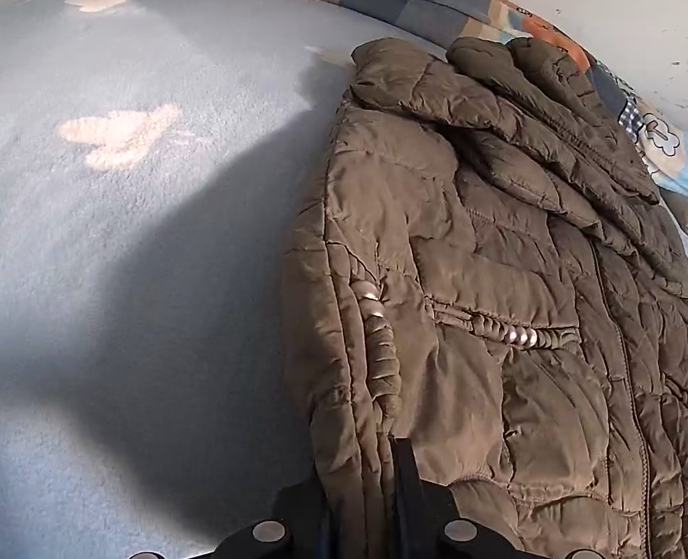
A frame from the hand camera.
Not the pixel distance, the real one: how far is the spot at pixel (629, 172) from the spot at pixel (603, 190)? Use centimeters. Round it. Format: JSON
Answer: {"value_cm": 8}
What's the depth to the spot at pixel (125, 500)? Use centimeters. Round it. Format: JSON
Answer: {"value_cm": 13}
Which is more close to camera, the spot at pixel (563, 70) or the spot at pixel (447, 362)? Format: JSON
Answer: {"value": "spot at pixel (447, 362)"}
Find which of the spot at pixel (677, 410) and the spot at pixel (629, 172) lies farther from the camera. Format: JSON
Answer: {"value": "spot at pixel (629, 172)"}
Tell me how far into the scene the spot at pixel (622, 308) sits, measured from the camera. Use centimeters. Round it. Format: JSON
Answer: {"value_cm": 29}
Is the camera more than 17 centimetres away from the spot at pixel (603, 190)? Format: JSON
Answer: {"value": true}
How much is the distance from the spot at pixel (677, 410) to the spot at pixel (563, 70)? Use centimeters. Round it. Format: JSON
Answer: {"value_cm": 40}
